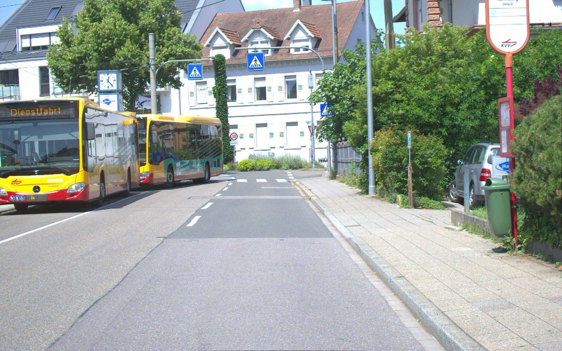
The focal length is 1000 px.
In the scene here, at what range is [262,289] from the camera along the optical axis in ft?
35.9

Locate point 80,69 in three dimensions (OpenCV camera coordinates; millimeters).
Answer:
(-11328, -5815, 57357)

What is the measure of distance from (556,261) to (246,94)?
68.9 m

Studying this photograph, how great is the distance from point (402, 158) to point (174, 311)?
15188mm

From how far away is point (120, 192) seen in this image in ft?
98.6

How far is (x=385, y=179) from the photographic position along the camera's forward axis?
2804 centimetres

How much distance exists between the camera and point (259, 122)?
7907cm

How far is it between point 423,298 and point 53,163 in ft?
58.1

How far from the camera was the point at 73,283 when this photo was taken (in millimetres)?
11553

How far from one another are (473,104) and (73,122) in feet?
35.3

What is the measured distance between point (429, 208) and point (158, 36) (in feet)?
105

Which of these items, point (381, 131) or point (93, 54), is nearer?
point (381, 131)

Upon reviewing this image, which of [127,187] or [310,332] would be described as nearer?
[310,332]

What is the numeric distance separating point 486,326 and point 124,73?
136 ft

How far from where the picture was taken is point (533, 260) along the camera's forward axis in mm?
11678

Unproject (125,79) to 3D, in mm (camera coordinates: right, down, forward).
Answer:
(-7346, -4373, 47924)

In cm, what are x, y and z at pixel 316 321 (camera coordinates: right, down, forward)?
(33, 133, 899)

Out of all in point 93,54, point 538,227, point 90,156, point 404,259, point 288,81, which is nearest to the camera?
point 538,227

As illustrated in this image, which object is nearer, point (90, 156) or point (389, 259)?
point (389, 259)

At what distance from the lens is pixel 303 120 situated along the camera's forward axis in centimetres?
7770

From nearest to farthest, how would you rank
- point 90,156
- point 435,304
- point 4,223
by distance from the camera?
point 435,304 < point 4,223 < point 90,156

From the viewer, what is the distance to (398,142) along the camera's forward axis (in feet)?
84.7

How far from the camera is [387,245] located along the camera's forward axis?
582 inches
